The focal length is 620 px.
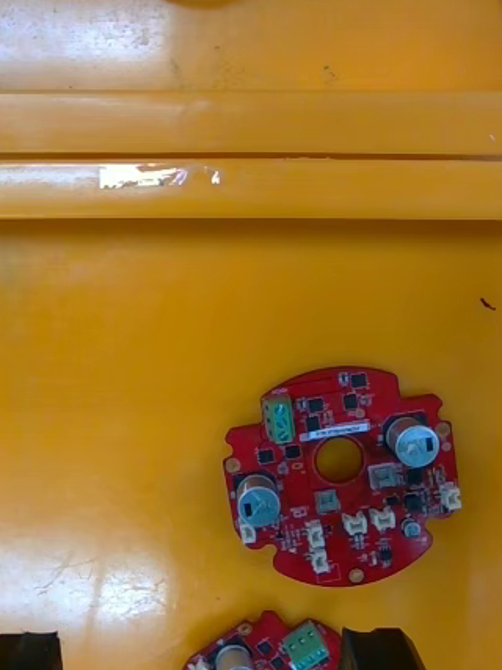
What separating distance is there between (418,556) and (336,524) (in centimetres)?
3.7

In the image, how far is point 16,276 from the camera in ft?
0.745

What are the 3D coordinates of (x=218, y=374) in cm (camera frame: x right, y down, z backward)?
(-1.3, 1.6, -24.2)

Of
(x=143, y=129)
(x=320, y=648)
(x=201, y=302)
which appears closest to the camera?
(x=143, y=129)

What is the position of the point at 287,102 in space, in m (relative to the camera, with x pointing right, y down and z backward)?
(0.009, -0.058, -0.158)

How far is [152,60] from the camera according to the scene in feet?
0.695

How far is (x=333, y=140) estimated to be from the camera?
16.1 cm

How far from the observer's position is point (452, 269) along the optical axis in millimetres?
239

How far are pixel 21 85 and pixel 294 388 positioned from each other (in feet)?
0.485

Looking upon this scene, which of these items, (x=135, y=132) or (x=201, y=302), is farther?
(x=201, y=302)

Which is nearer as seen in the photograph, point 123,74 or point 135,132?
point 135,132

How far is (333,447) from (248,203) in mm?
122

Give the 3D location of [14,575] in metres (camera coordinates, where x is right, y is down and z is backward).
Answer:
(-0.104, 0.106, -0.260)

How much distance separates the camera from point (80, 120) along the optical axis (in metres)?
0.155

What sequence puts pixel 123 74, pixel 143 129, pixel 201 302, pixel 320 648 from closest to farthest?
pixel 143 129 → pixel 123 74 → pixel 201 302 → pixel 320 648

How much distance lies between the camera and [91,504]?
25.3 centimetres

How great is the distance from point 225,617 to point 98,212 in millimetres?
196

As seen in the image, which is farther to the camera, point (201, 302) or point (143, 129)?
point (201, 302)

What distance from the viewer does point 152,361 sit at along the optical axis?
0.239 m

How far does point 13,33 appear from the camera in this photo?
20.6 centimetres

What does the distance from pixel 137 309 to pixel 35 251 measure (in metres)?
0.043

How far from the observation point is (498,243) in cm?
23.8

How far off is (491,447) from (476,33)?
0.156 metres
